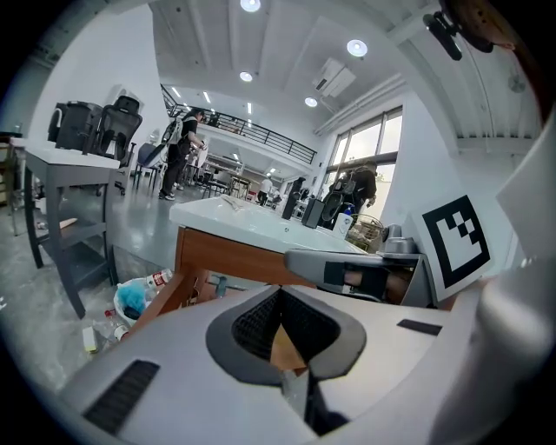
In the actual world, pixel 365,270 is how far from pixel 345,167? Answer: ~502.3 cm
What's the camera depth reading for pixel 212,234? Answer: ~21.1 cm
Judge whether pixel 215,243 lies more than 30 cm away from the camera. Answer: No
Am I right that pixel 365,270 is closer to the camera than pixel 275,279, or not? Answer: Yes
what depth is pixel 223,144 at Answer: ~556.3 cm
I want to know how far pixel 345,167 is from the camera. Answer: ~415.2 cm
